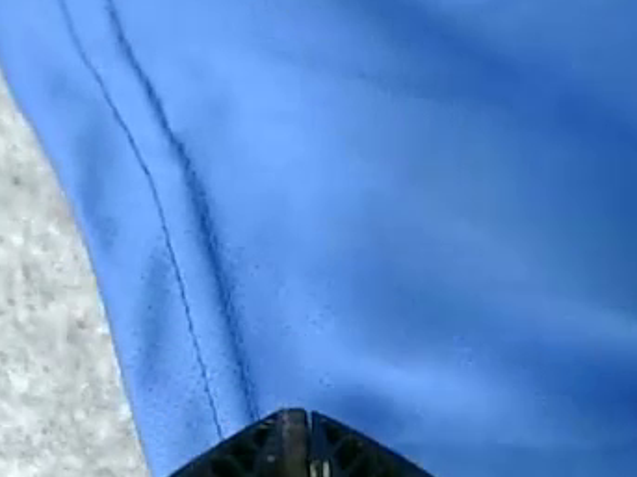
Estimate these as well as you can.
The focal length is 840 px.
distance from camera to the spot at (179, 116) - 0.132 metres
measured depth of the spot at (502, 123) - 0.132 metres
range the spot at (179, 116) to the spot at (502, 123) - 0.050 metres
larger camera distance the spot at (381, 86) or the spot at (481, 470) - the spot at (481, 470)
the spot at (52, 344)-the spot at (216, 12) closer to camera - the spot at (216, 12)
